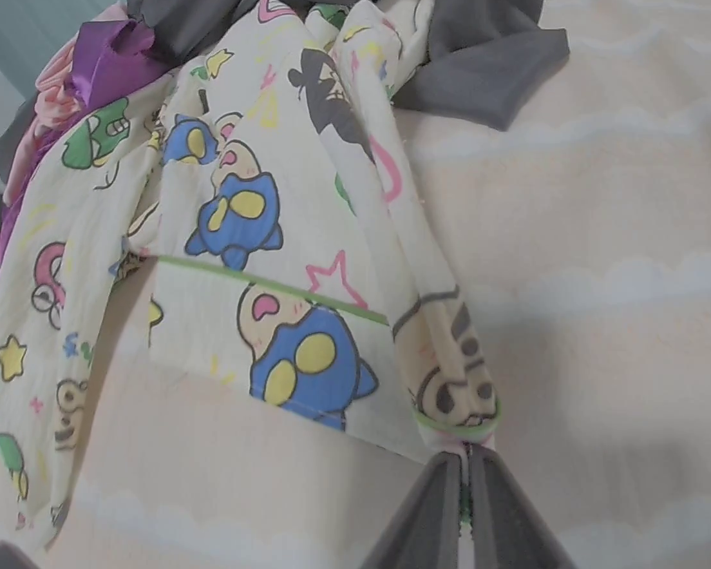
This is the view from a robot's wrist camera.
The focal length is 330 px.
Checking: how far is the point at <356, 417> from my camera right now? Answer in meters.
0.095 m
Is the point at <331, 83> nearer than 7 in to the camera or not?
yep
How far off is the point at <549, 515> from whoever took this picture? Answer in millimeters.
65 mm
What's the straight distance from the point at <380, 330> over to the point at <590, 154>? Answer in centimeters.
10.4 cm
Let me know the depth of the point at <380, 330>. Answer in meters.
0.101 m
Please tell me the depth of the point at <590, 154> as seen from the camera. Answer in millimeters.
102 mm
